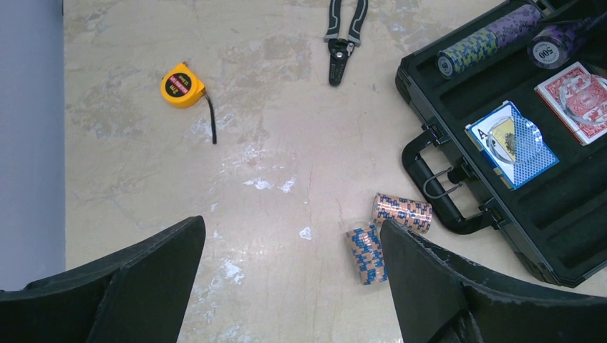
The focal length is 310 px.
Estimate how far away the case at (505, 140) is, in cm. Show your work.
Actual size ≈ 33.1 cm
Endpoints: (446, 35), (583, 280)
Size in the image = sqrt((583 - 446)^2 + (280 - 35)^2) = 281 px
Depth = focal length * actual size / size in the image = 310 * 33.1 / 281 = 36.5 cm
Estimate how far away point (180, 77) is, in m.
0.46
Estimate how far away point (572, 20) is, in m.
0.29
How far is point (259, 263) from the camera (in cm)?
41.3
